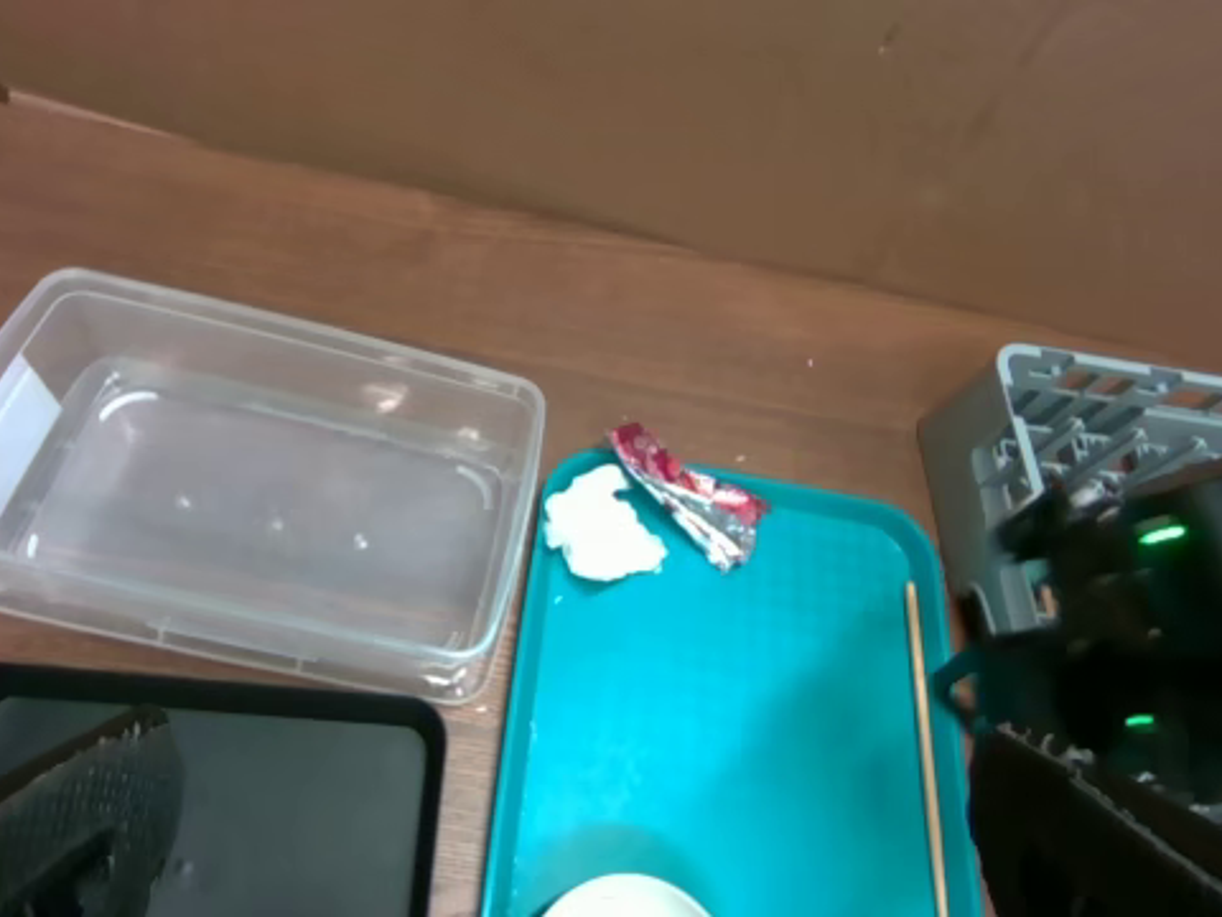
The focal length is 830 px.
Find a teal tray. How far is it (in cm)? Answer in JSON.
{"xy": [711, 773], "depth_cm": 52.6}
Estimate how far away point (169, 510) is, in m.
0.539
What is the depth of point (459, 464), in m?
0.594
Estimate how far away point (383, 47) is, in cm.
62.3
